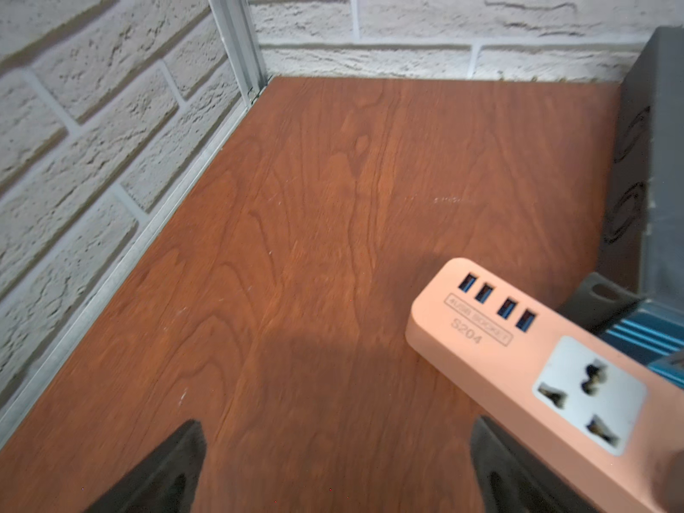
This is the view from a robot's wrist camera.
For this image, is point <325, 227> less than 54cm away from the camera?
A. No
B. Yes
B
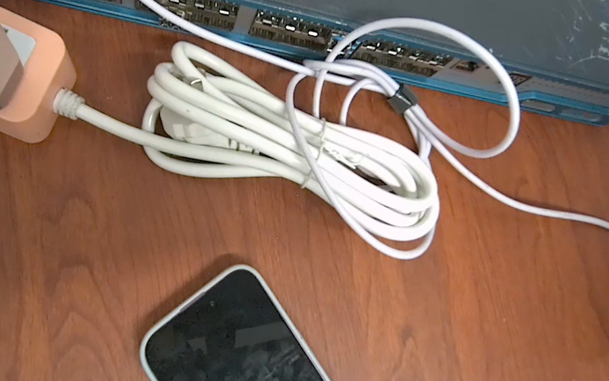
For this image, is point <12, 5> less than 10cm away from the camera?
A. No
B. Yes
A
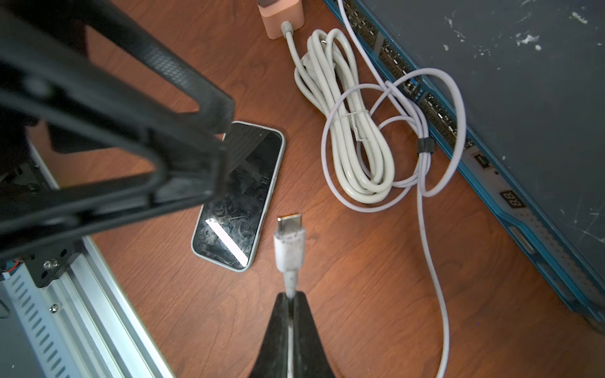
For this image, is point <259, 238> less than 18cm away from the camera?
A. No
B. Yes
A
